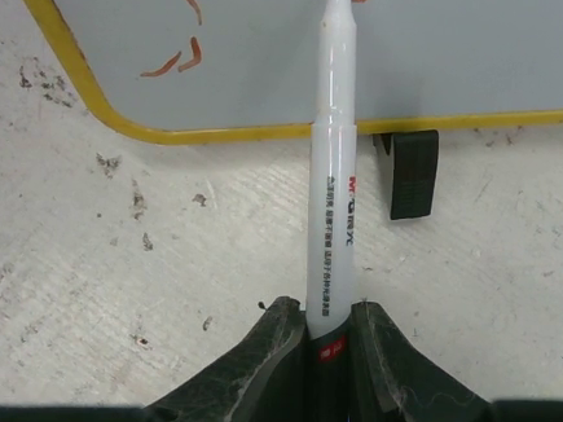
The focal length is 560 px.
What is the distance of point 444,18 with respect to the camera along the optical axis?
137 millimetres

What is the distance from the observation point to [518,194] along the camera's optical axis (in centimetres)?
18.6

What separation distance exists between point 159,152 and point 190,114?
0.036 meters

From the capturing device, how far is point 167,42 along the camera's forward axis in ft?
0.460

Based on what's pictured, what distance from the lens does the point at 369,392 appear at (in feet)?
0.267

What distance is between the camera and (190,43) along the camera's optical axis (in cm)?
14.1

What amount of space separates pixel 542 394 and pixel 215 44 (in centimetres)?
15.0

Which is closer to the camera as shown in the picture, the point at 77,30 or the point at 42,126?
the point at 77,30

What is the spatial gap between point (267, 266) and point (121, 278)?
4.9cm

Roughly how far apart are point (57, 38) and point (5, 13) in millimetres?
83

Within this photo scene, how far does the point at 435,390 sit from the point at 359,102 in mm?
100

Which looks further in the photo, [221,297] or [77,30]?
[221,297]

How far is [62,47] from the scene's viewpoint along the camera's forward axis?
0.458ft

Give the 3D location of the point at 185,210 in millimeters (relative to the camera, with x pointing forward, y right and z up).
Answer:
(193, -32, 0)

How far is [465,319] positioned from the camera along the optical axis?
18.2 centimetres

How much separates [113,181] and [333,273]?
10.1 cm

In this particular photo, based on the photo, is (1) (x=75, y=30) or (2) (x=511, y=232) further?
(2) (x=511, y=232)

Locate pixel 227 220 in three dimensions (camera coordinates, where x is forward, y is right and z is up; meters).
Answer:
(0.191, -0.018, -0.003)

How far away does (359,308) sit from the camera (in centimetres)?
12.7

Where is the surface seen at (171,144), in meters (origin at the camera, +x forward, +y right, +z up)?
(0.179, -0.033, 0.020)

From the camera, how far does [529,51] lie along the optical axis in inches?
5.74
